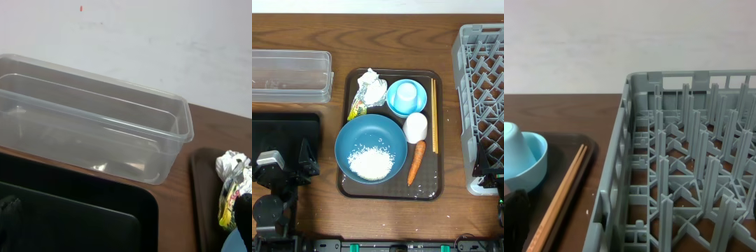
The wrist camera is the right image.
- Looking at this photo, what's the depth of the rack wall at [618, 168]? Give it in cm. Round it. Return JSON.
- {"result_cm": 24}
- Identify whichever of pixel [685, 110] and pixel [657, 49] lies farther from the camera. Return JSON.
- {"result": "pixel [657, 49]"}
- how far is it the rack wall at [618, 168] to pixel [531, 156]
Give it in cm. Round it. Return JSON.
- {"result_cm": 16}
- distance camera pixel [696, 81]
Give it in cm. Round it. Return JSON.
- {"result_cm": 44}
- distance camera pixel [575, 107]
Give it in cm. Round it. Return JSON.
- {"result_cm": 56}
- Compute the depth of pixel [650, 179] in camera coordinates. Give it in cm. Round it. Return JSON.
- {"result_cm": 32}
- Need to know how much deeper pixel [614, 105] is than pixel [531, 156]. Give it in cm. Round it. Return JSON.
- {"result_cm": 23}
